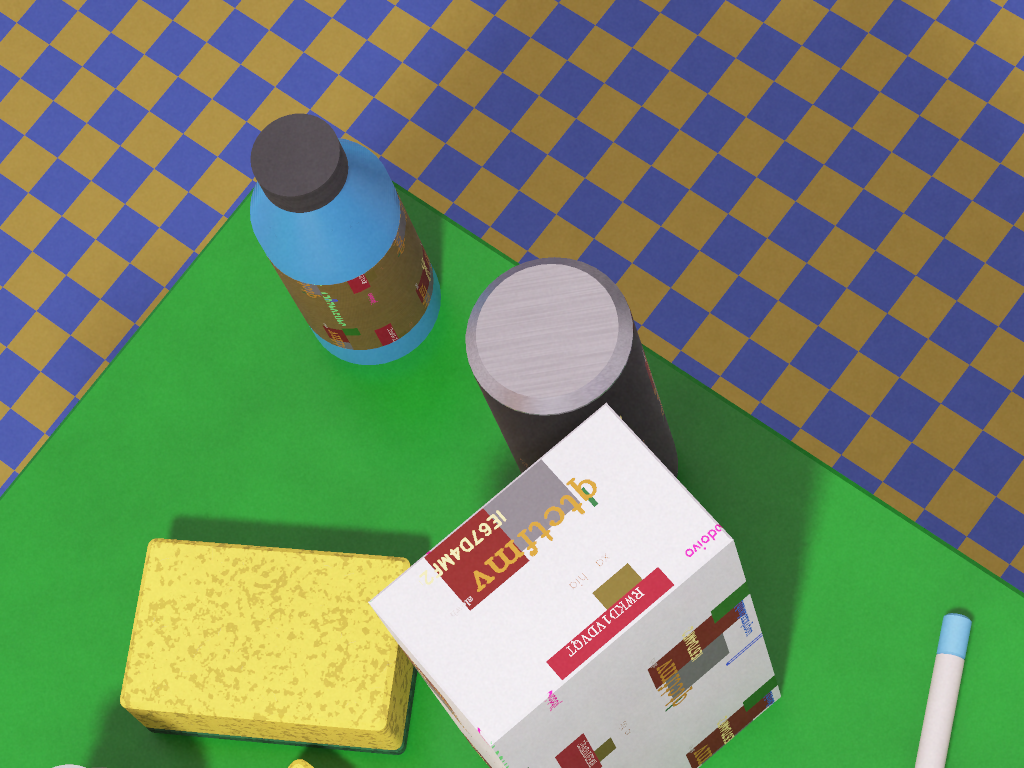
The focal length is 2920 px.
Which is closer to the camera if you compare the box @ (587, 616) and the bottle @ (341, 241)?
The box
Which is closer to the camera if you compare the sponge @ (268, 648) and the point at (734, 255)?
The sponge @ (268, 648)
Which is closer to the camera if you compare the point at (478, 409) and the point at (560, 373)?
The point at (560, 373)
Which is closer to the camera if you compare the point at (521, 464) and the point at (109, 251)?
The point at (521, 464)
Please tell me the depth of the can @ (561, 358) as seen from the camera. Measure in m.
0.905 meters
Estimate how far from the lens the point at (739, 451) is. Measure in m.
1.027 meters
